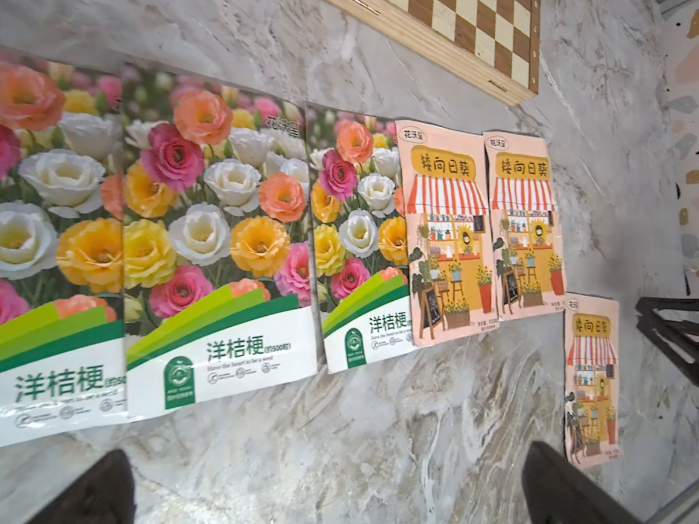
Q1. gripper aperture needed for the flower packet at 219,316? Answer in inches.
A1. 4.3 in

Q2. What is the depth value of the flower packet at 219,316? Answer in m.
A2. 0.227 m

